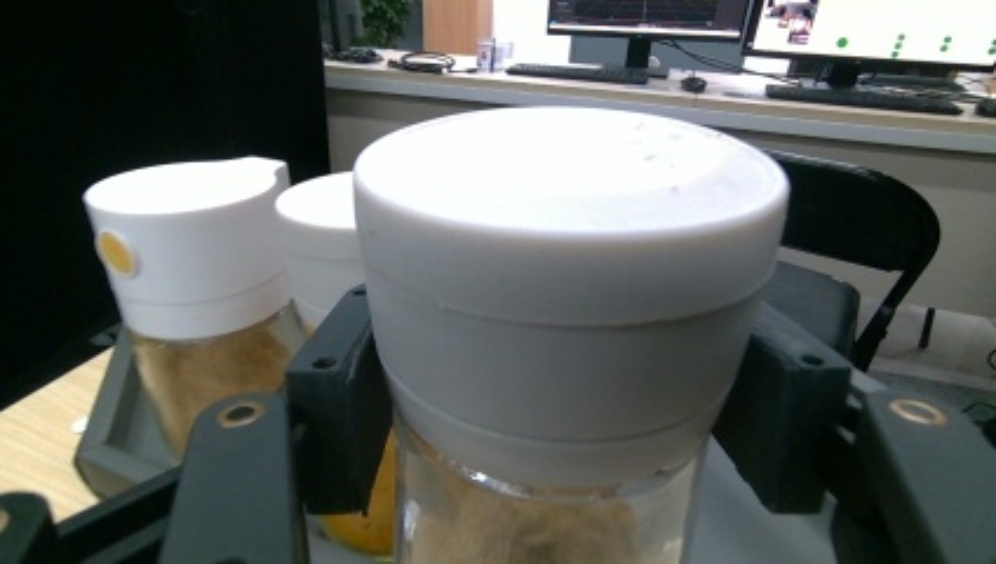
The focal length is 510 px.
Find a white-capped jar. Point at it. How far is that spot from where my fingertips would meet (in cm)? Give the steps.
Where the fingertips would meet: at (537, 312), depth ≈ 11.2 cm
White-capped jar: at (569, 292), depth ≈ 5.3 cm
Ahead = object depth - fingertip depth = 5.3 - 11.2 = -5.9 cm
Right of the fingertips ≈ -0.1 cm
Down from the fingertips ≈ -0.6 cm
Straight-line distance = √(ahead² + right² + down²) = √((-5.9)² + (-0.1)² + (-0.6)²) = 5.9 cm
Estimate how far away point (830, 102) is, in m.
1.378
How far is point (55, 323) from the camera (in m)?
1.314
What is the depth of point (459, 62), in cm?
173.6
